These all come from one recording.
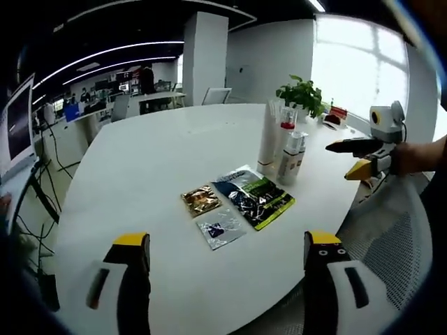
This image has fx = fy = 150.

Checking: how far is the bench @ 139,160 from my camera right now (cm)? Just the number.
39.6
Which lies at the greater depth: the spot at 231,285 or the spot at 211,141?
spot at 211,141
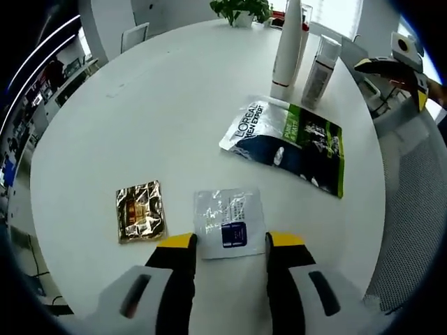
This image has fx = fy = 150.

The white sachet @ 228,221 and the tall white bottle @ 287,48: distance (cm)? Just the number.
20.7
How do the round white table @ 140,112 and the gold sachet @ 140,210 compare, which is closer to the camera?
gold sachet
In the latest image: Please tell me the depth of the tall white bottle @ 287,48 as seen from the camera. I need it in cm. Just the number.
12.4
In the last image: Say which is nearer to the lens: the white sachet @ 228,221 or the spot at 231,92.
white sachet @ 228,221
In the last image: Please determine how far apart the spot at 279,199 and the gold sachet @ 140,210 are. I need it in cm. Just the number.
14.4
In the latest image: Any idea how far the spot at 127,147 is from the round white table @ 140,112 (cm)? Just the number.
7.2
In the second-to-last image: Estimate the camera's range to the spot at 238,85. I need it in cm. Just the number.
316.9
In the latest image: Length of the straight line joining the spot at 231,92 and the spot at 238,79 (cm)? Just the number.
5.1
